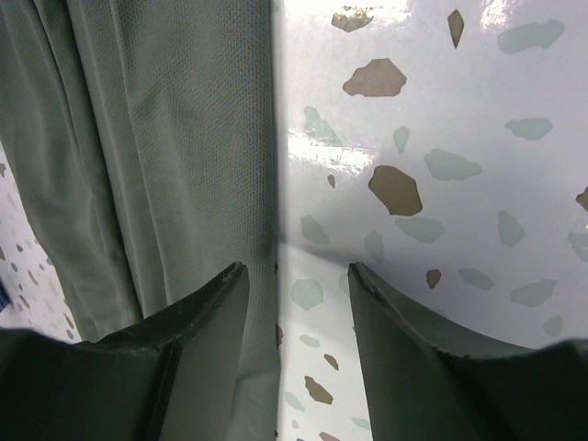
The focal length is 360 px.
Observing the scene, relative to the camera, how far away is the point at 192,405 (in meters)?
0.07

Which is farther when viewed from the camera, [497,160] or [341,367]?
[341,367]

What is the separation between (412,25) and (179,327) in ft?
0.34

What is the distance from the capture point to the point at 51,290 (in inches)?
14.31

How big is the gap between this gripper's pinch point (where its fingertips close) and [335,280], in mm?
20

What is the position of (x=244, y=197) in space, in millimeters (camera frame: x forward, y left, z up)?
(155, 24, 12)

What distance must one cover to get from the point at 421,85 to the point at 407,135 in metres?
0.02

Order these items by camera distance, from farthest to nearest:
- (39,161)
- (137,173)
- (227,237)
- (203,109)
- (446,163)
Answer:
(39,161) → (137,173) → (227,237) → (203,109) → (446,163)

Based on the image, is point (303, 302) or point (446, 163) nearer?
point (446, 163)

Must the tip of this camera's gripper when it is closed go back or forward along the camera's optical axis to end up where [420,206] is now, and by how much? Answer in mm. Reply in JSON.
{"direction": "back", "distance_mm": 24}

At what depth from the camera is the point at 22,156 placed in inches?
9.91

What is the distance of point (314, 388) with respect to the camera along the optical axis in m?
0.20

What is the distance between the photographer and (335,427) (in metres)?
0.20

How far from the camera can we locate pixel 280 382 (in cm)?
21.4

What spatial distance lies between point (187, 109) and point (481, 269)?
0.13 m

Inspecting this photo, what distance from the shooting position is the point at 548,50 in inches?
3.59

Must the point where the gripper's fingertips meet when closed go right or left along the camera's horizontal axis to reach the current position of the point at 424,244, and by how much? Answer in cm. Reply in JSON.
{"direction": "right", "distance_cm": 4.6}

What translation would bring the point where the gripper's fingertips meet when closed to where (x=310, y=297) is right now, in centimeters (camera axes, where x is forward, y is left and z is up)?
(2.3, -0.6, -1.6)

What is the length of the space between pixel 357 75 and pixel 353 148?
0.080 feet

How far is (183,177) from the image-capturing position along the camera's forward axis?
16.6cm

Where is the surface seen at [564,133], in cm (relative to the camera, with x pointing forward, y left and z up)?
(9.6, -7.1, 2.5)

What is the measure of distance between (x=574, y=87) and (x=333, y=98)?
0.07 metres

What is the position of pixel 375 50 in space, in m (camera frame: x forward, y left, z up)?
(0.113, -0.023, 0.055)

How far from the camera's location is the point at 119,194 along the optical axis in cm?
22.0

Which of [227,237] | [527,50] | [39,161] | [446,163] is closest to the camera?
[527,50]

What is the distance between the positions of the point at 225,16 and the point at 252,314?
13.3 centimetres

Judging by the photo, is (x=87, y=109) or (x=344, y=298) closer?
(x=344, y=298)
